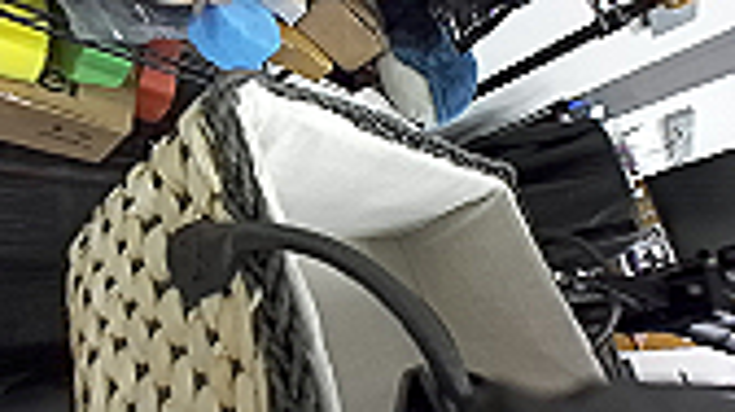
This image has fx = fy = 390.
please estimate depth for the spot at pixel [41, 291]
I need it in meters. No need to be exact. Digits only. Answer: 0.79
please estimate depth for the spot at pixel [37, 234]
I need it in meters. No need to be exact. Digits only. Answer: 0.81
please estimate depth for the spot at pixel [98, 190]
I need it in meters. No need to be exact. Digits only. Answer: 0.92
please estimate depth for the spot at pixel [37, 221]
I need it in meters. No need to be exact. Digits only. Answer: 0.82
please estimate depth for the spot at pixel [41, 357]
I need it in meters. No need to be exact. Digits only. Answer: 0.76
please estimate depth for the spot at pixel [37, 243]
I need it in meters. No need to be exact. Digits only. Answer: 0.81
